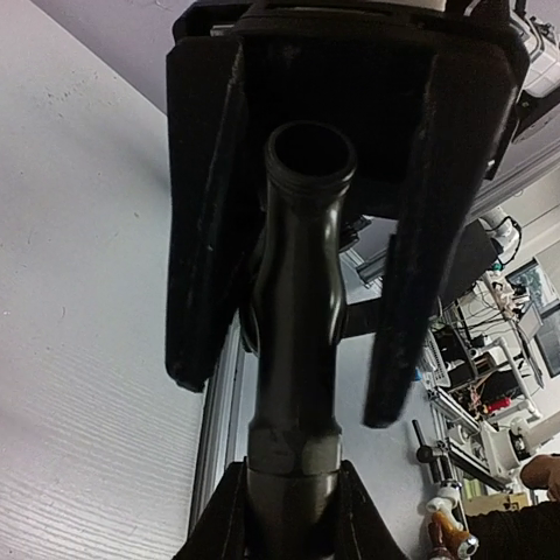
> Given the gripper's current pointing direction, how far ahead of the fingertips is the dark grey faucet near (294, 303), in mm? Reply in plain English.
Measured along the approach axis, the fingertips are short of the dark grey faucet near (294, 303) by 8 mm.
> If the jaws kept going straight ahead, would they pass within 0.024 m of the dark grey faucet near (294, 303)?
no
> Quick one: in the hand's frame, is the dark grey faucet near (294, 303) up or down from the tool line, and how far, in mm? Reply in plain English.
In the gripper's frame, the vertical correction needed to align with the dark grey faucet near (294, 303) is 47 mm up.
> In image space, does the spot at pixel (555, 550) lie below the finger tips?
Yes.
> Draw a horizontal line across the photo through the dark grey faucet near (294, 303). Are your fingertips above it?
No.
